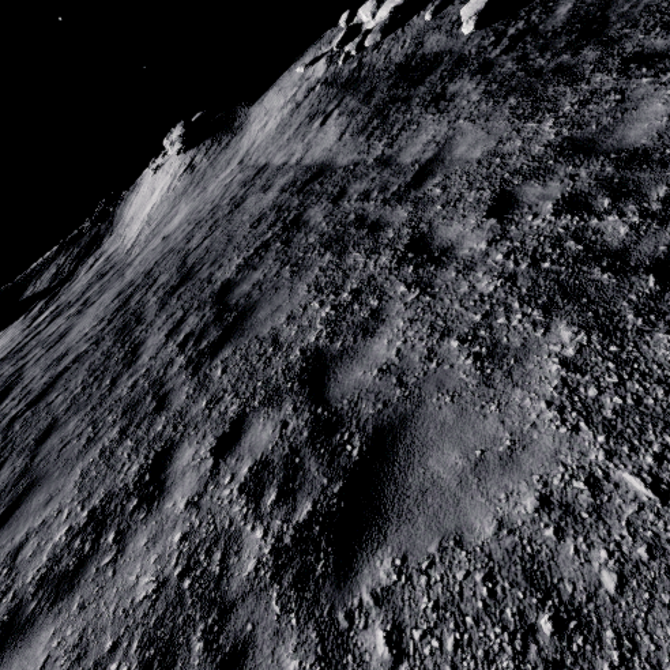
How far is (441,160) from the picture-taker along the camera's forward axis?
741 centimetres

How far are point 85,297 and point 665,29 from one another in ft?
59.3

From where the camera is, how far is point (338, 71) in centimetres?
1667

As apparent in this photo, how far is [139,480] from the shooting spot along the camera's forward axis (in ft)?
16.0

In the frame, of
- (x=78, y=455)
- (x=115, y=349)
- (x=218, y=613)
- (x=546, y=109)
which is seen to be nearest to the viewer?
(x=218, y=613)

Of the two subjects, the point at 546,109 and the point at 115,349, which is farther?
the point at 115,349

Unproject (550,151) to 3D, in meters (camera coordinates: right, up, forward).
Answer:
(2.67, 2.27, 5.68)

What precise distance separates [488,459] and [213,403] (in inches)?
138

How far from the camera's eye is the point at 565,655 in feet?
6.42

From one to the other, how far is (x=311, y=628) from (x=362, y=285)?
3.90 metres

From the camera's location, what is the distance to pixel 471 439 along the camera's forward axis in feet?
10.1

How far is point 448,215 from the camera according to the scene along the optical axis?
5819mm

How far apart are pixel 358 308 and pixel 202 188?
610 inches

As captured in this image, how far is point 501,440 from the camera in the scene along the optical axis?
9.66 ft

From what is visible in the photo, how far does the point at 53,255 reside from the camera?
36.4 meters

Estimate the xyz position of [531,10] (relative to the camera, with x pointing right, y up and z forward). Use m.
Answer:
(4.35, 7.23, 10.30)

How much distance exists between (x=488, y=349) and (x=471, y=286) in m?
0.97

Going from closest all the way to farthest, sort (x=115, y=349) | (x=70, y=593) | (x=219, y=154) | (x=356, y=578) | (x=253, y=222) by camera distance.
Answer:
(x=356, y=578) → (x=70, y=593) → (x=115, y=349) → (x=253, y=222) → (x=219, y=154)

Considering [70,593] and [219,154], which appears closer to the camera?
[70,593]

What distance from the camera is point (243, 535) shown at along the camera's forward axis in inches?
136

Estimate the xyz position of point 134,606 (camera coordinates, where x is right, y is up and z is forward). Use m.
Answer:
(-1.68, -2.27, 3.46)

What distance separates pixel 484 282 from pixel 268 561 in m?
3.16

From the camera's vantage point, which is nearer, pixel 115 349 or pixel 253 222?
pixel 115 349
